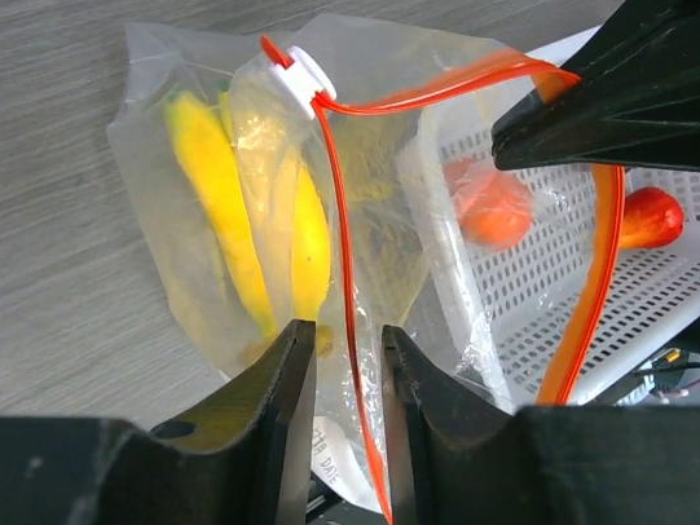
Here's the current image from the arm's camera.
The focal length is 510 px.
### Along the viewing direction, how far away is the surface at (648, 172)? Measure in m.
0.526 m

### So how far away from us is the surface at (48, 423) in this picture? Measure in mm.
35 mm

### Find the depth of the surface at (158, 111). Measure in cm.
34.0 cm

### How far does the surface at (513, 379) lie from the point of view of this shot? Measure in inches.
16.6 in

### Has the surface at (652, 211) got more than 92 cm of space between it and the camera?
no

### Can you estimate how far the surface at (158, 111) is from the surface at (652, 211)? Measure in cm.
45.2 cm

